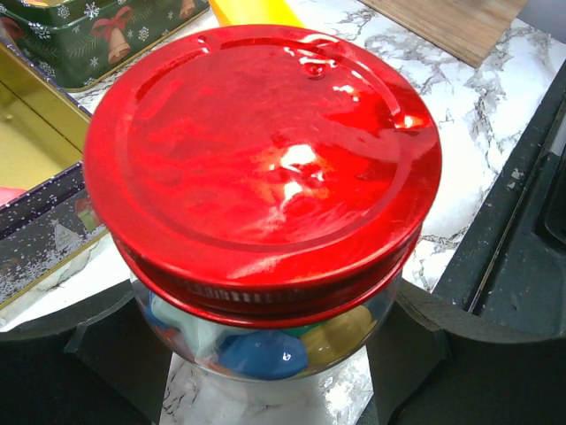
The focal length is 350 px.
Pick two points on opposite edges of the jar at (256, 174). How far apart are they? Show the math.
Real size ≈ 7.8 cm
Edges: (185, 357), (313, 31)
Size in pixels = √((313 − 185)² + (357 − 31)²) = 350 px
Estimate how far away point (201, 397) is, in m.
0.151
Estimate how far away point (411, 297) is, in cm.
9.3
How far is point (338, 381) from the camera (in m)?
0.167
